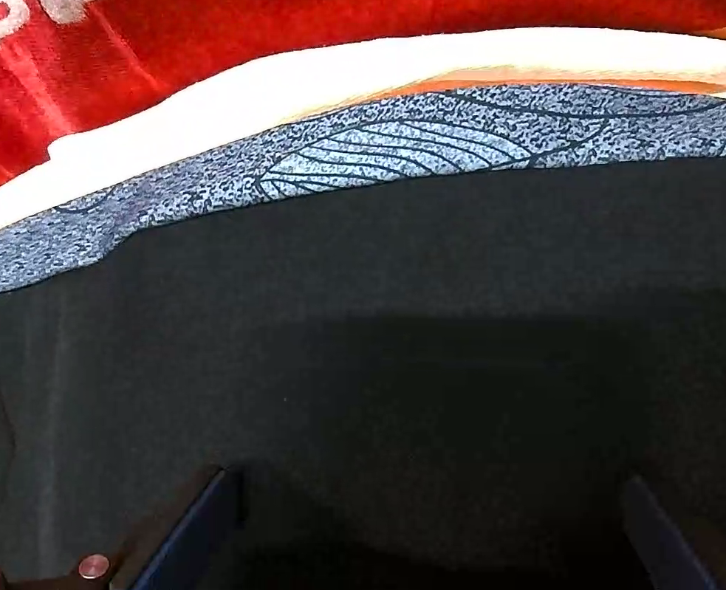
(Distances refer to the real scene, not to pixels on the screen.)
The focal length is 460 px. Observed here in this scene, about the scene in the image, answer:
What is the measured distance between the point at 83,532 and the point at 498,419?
6.07 inches

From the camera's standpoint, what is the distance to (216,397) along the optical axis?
0.135 meters

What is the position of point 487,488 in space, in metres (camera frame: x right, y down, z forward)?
(0.032, 0.050, 0.107)

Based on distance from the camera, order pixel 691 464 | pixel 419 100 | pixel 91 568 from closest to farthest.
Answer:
pixel 91 568 → pixel 691 464 → pixel 419 100

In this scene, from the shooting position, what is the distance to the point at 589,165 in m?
0.131

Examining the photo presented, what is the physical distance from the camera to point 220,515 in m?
0.103

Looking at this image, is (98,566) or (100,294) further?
(100,294)

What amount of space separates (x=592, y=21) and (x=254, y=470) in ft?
0.567

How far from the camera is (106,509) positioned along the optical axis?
0.132m

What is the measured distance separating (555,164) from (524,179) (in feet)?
0.039

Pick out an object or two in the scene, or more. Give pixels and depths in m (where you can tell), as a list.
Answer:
- peach sheet (346,63)
- pants (422,367): 0.123 m

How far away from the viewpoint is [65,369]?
160mm

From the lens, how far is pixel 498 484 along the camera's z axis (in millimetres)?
106

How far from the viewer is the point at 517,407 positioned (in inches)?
4.42

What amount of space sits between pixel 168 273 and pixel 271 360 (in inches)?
2.28

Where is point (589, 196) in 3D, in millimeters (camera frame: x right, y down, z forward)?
(70, -32, 128)

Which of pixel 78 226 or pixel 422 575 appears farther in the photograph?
pixel 78 226

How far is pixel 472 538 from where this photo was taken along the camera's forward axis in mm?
103
